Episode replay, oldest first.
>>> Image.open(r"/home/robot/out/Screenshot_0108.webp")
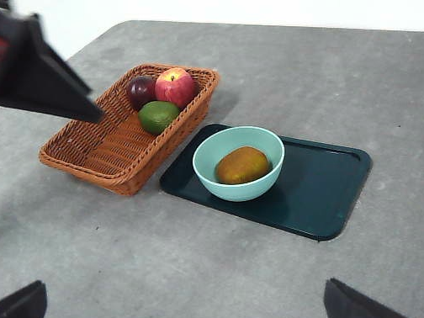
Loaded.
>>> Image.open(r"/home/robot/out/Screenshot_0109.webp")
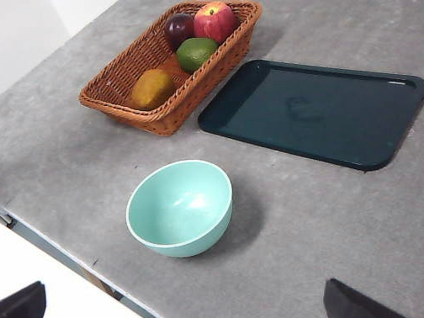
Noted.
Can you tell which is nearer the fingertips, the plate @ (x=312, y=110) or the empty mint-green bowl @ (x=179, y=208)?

the empty mint-green bowl

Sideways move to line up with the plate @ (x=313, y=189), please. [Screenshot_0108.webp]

6.6 in to the right

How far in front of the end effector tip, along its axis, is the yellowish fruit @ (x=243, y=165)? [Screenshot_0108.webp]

14.8 in

